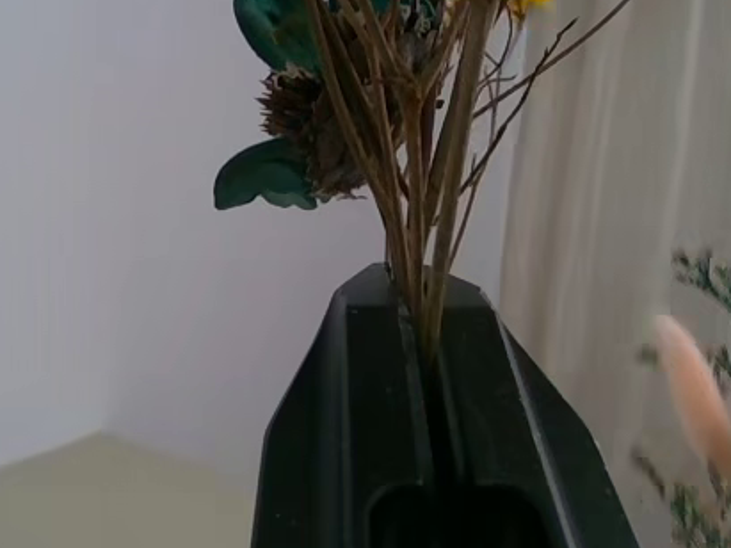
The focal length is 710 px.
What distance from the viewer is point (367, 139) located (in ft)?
0.294

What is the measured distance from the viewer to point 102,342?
81.9cm

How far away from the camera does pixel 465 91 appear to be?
83 millimetres

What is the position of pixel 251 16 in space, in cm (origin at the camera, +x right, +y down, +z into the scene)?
(-1.7, -3.9, 10.4)

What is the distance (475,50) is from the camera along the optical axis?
8.3 centimetres

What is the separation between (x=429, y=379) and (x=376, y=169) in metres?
0.030

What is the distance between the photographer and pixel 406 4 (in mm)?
93

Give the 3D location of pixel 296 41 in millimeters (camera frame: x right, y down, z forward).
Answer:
(-10, -33, 99)

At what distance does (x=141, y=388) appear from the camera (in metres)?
0.899

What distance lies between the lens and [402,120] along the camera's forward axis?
86 millimetres

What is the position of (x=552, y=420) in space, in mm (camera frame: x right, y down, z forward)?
(17, 14, 67)

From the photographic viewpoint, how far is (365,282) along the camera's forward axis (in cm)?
8.4

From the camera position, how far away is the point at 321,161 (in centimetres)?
10.2
